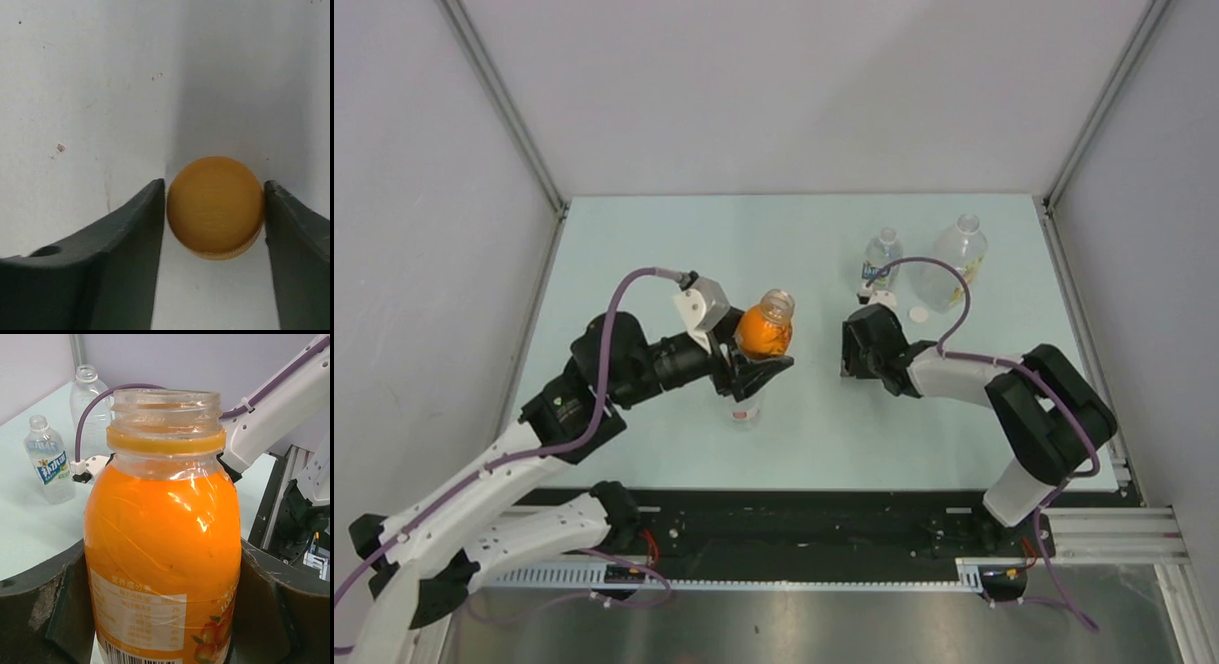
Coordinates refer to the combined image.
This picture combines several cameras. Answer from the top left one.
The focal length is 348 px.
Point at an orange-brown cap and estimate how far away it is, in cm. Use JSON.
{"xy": [216, 206], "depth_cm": 13.1}
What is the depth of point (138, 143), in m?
0.160
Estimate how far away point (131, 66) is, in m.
0.155
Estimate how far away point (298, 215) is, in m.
0.102
